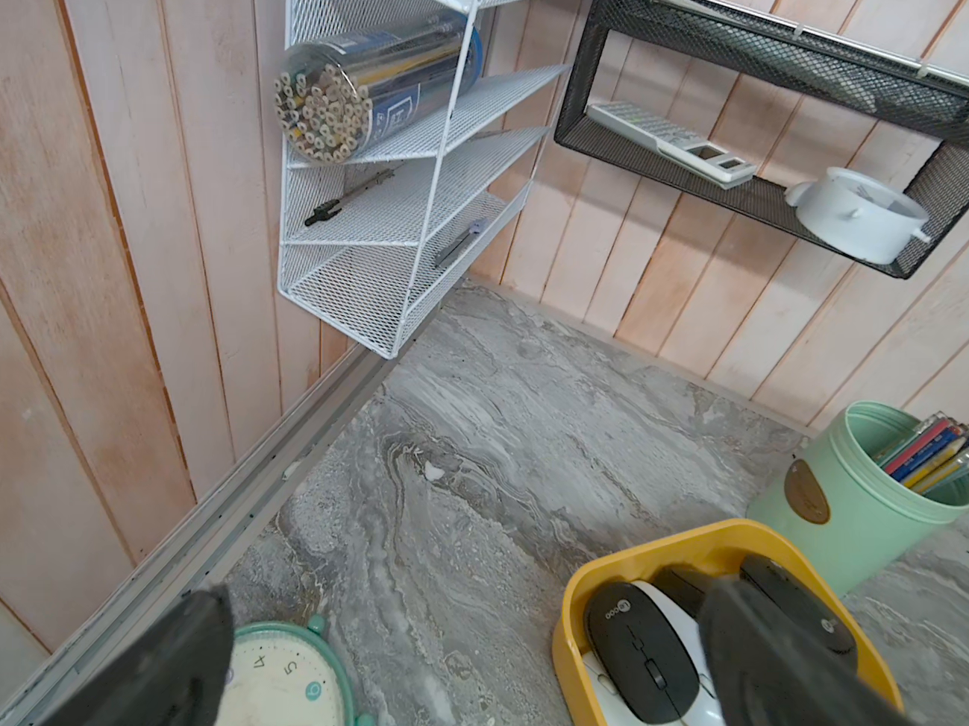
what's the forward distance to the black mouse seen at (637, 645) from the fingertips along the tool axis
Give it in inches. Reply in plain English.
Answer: Along the gripper's pointing direction, the black mouse seen at (637, 645) lies ahead of the fingertips by 6.4 inches.
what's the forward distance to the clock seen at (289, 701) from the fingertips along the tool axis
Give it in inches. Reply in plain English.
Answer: Along the gripper's pointing direction, the clock seen at (289, 701) lies ahead of the fingertips by 5.0 inches.
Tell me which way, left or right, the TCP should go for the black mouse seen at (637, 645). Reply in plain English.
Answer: To bring the tool in line with the black mouse seen at (637, 645), nudge it right.
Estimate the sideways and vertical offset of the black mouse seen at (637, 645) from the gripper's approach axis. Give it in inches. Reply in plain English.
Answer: The in-plane displacement from the gripper axis to the black mouse seen at (637, 645) amounts to 4.9 inches to the right and 10.9 inches down.
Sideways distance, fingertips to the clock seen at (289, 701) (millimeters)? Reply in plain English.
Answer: Laterally, the clock seen at (289, 701) lies away from the gripper tips by 119 millimeters to the left.
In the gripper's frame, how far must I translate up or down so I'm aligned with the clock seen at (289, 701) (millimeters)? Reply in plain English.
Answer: The up/down offset of the clock seen at (289, 701) from the tool axis, in gripper coordinates, is 276 millimeters down.
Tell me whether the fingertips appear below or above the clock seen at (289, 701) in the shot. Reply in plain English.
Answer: The fingertips appear above the clock seen at (289, 701) in the shot.
